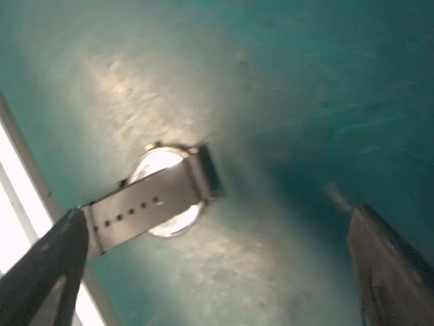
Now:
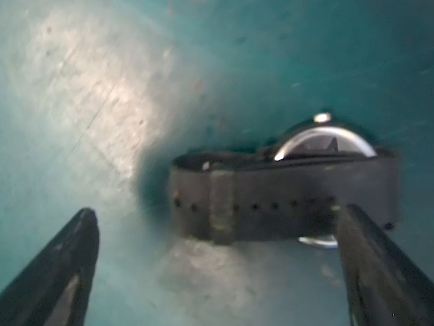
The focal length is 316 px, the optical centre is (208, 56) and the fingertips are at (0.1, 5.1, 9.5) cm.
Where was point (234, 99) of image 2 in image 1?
[265, 65]
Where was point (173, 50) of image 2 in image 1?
[222, 31]
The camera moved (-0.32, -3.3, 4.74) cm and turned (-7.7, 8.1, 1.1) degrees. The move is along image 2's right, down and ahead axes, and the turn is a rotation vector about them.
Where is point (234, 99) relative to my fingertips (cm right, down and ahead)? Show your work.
In image 1: (265, 65)
Lens distortion: small
Corrected for the turn = (265, 65) rotated by (7.7, -8.1, -1.1) degrees = (220, 22)
Parallax in y = 22 − 99 = -77 px
Pixels from centre = 22 − 56 = -34 px
Depth = (focal length × move down − pixels from centre × move ahead) ÷ parallax = (316 × (-3.3) − (-34) × 4.74) ÷ (-77) = (-1042.8 − (-161.16)) ÷ (-77) = -881.64 ÷ (-77) = 11.4 cm
Right of the camera ≈ 0.9 cm
Down from the camera ≈ 1.4 cm
From the fingertips = (right, down, depth) − fingertips = (0.9, 1.4, 11.4) − (0.1, 5.1, 9.5) = (0.8, -3.7, 1.9) cm
If I closed now, would that point be between the fingertips? no
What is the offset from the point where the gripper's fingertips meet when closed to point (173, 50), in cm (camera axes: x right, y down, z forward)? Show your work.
In image 1: (222, 31)
Lens distortion: small
Corrected for the turn = (222, 31) rotated by (7.7, -8.1, -1.1) degrees = (176, -13)
Parallax in y = -13 − 50 = -63 px
Pixels from centre = -13 − 56 = -69 px
Depth = (focal length × move down − pixels from centre × move ahead) ÷ parallax = (316 × (-3.3) − (-69) × 4.74) ÷ (-63) = (-1042.8 − (-327.06)) ÷ (-63) = -715.74 ÷ (-63) = 11.4 cm
Right of the camera = (x − centre x) × depth ÷ focal length = (173 − 208) × 11.4 ÷ 316 = -1.3 cm
Down from the camera = (y − centre y) × depth ÷ focal length = (50 − 56) × 11.4 ÷ 316 = -0.2 cm
From the fingertips = (right, down, depth) − fingertips = (-1.3, -0.2, 11.4) − (0.1, 5.1, 9.5) = (-1.4, -5.3, 1.9) cm
If I closed now, would that point be between the fingertips? no
